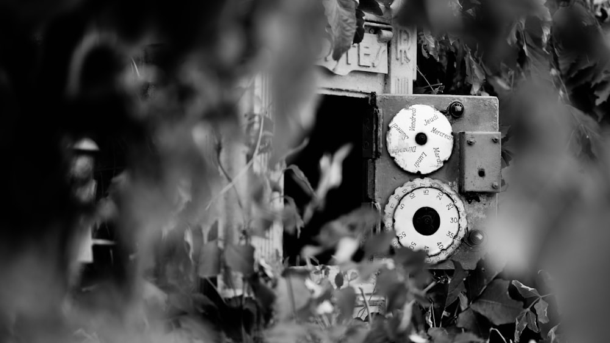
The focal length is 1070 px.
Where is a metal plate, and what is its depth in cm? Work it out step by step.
Position in the image: (451, 169)
Edges: (421, 95), (473, 267)
Span in the image = √((473 - 421)² + (267 - 95)²) = 180 px
Actual span ≈ 20.7 cm
Distance from the camera = focal length × actual span / span in the image = 1070 × 20.7 / 180 = 123.0 cm
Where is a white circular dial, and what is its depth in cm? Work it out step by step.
Position in the image: (426, 218)
Edges: (394, 190), (459, 246)
Span in the image = √((459 - 394)² + (246 - 190)²) = 86 px
Actual span ≈ 9.6 cm
Distance from the camera = focal length × actual span / span in the image = 1070 × 9.6 / 86 = 119.4 cm
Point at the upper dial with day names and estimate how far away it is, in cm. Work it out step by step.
Position in the image: (419, 139)
Edges: (410, 106), (429, 173)
Span in the image = √((429 - 410)² + (173 - 106)²) = 70 px
Actual span ≈ 7.9 cm
Distance from the camera = focal length × actual span / span in the image = 1070 × 7.9 / 70 = 120.8 cm
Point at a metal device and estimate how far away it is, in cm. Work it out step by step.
Position in the image: (435, 172)
Edges: (418, 95), (452, 267)
Span in the image = √((452 - 418)² + (267 - 95)²) = 175 px
Actual span ≈ 20.0 cm
Distance from the camera = focal length × actual span / span in the image = 1070 × 20.0 / 175 = 122.3 cm
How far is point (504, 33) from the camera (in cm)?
57.9
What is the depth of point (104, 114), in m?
0.604
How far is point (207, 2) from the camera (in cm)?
57.5
